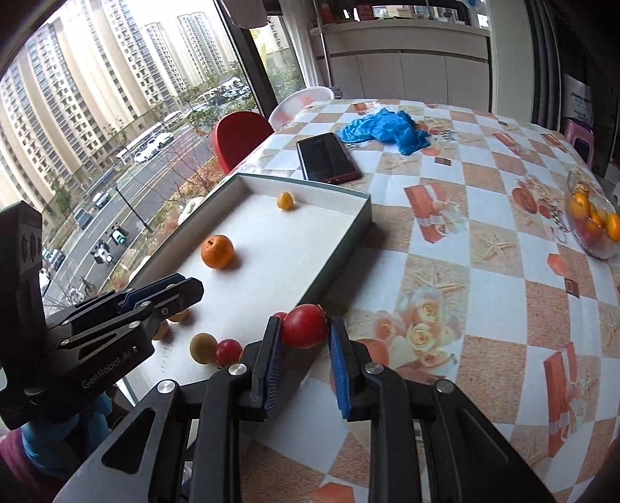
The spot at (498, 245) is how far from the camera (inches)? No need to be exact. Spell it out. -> seven inches
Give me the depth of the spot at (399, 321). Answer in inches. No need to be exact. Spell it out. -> seven inches
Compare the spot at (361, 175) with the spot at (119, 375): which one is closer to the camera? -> the spot at (119, 375)
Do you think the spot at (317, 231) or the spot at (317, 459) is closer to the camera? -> the spot at (317, 459)
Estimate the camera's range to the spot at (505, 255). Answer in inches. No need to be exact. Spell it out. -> seven inches
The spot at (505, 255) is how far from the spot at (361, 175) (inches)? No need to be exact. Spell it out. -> eight inches
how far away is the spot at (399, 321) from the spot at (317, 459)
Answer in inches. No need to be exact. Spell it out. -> five inches
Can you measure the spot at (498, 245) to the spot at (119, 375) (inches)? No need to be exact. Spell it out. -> twelve inches
